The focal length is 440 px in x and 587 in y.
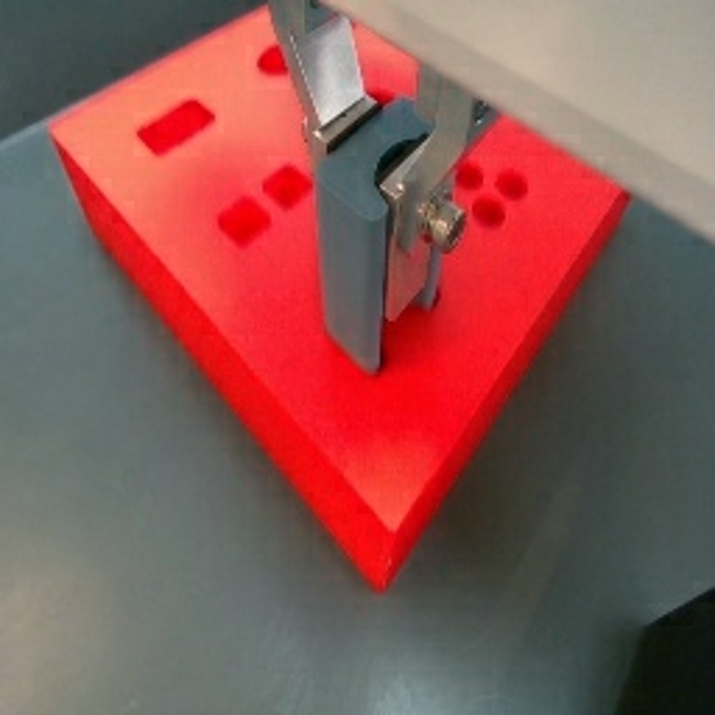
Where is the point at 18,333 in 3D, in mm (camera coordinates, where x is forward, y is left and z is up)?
(215, 165, 9)

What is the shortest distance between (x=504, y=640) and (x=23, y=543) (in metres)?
0.184

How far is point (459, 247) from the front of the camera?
179mm

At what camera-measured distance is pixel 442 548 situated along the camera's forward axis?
0.171 metres

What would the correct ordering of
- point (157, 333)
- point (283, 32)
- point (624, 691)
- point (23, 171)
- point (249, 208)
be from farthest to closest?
point (23, 171)
point (157, 333)
point (249, 208)
point (624, 691)
point (283, 32)

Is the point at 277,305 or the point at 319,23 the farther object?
the point at 277,305

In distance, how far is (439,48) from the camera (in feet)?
0.240

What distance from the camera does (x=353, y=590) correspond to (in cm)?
16.3

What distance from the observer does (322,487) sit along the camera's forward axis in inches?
5.95

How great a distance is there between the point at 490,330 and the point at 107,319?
18.6 centimetres

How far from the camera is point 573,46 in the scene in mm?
61

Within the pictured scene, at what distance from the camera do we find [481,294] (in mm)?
167

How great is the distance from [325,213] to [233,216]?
7.9 centimetres

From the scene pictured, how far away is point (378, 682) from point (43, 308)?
21.1 cm

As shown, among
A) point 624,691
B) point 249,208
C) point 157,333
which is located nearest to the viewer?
point 624,691

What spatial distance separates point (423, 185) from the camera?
0.110m

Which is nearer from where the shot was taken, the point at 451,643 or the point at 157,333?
the point at 451,643

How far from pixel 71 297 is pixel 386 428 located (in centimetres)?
18.6

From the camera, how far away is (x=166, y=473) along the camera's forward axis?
183 mm

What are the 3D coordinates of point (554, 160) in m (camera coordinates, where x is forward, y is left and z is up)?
(0.211, -0.100, 0.072)

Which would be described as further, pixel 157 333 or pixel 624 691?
pixel 157 333

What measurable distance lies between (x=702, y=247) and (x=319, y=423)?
10.23 inches

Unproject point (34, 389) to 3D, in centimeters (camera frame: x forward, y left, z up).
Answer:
(20.0, 14.6, -1.1)
